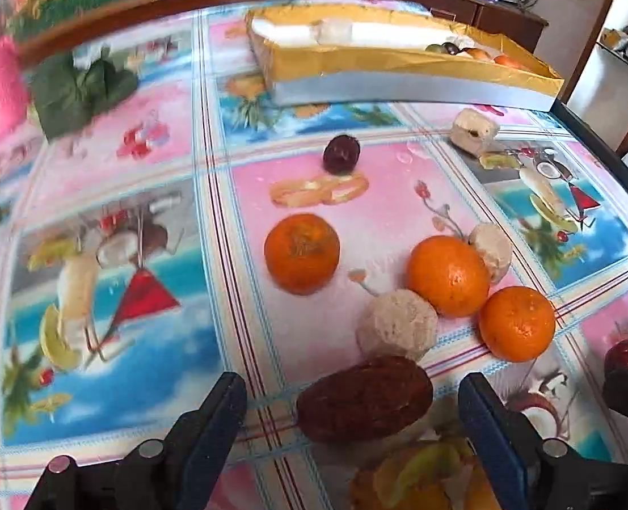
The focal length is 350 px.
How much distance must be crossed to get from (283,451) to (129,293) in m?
0.098

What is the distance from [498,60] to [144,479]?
1.434ft

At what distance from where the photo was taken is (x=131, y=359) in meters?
0.127

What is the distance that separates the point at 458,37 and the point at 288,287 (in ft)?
1.364

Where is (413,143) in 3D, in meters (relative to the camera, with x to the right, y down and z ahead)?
(0.065, -0.075, 0.219)

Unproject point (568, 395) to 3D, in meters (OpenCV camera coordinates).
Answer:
(0.114, 0.063, 0.118)

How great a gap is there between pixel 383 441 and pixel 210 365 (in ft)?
0.234

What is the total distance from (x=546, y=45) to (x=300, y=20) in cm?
143.6

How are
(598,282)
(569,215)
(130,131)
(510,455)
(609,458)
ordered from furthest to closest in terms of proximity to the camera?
1. (130,131)
2. (569,215)
3. (598,282)
4. (609,458)
5. (510,455)

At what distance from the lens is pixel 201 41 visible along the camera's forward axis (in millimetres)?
337

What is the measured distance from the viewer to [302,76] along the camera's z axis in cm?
21.8

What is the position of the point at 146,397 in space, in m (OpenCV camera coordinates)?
(-0.068, 0.054, 0.118)

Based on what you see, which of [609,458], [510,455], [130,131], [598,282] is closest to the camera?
[510,455]

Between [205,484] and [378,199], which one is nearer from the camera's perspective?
[205,484]

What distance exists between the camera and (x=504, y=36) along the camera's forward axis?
1.044 feet

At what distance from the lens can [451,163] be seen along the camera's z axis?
0.689 ft

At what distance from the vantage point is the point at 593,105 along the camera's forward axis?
2.970ft

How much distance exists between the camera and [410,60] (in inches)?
8.64

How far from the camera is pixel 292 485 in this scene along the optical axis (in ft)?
0.332

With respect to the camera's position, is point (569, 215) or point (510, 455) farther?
point (569, 215)

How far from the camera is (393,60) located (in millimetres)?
218

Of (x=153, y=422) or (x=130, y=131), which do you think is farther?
(x=130, y=131)

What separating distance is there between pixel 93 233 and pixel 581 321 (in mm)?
267
